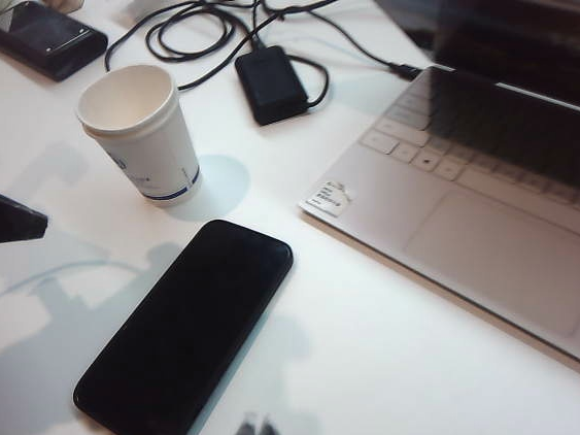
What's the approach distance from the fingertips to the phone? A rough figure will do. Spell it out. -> Seventeen centimetres.
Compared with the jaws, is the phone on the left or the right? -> Left.
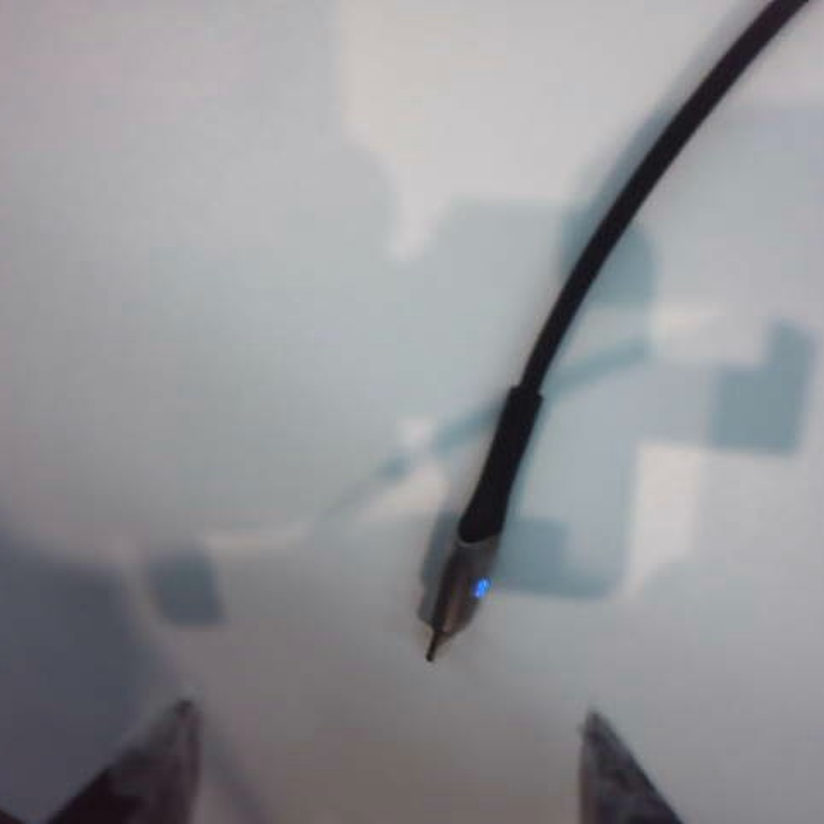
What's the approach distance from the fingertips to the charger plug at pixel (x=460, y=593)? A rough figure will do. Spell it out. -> Four centimetres.
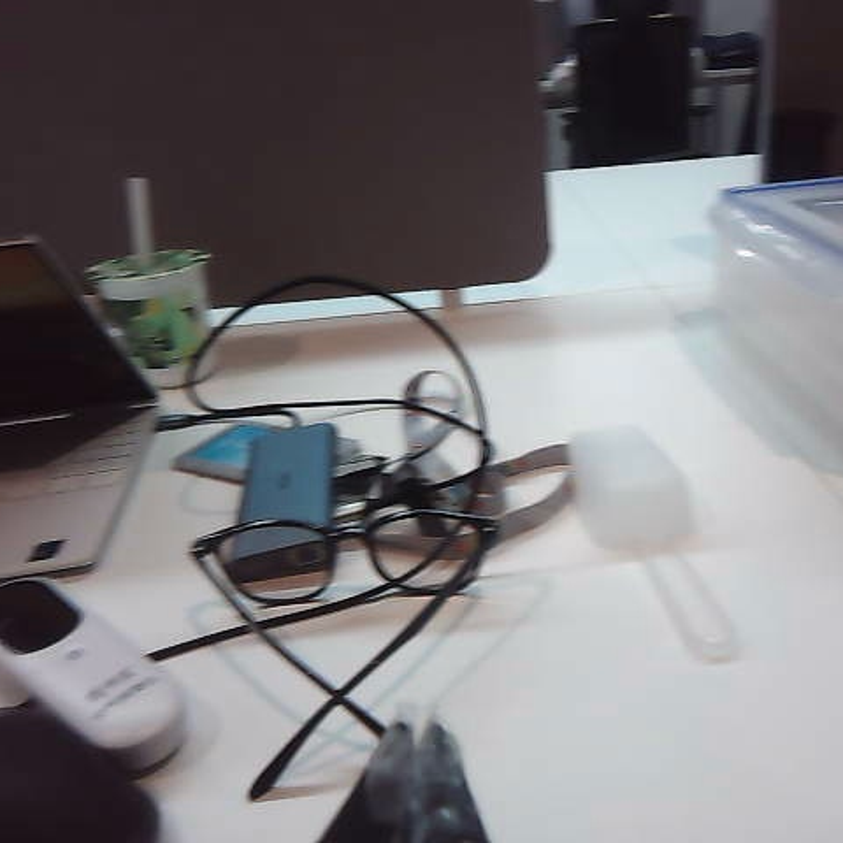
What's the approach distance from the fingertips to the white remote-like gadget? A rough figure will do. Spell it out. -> Sixteen centimetres.
